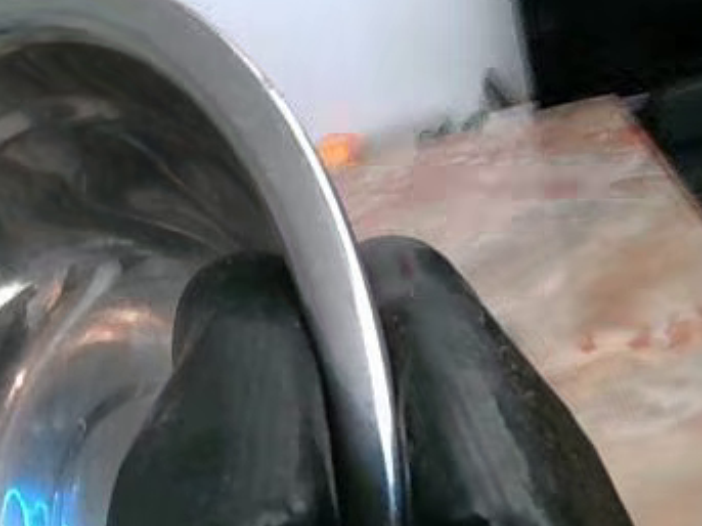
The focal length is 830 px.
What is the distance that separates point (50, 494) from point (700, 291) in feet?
1.177

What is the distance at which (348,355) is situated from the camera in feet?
0.217

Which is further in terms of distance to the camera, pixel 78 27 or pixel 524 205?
pixel 524 205

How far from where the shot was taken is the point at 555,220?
0.623 m

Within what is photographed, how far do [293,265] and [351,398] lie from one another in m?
0.013

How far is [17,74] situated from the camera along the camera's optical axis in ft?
0.384

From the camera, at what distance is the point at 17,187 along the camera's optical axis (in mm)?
137

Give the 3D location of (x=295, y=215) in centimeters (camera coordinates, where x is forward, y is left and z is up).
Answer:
(7.3, 0.5, 0.4)

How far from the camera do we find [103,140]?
0.411ft

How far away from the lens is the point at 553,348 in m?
0.411

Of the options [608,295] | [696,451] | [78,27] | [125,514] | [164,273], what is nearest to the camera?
[125,514]

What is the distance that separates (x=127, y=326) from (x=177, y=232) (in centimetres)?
2.2

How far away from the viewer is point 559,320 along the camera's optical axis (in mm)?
446

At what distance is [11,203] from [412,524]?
0.347ft

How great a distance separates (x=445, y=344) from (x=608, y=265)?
0.456 metres

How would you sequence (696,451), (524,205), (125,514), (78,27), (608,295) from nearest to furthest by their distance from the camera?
(125,514)
(78,27)
(696,451)
(608,295)
(524,205)

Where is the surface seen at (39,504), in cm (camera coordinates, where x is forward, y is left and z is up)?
(14.3, 5.7, -4.4)

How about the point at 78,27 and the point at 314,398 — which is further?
the point at 78,27

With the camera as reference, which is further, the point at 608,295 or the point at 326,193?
the point at 608,295

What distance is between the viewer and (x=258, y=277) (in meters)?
0.073

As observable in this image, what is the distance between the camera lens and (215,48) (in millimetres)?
84

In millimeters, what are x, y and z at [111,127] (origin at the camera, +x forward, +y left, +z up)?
(122, 36, 20)

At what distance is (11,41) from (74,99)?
1.3 cm
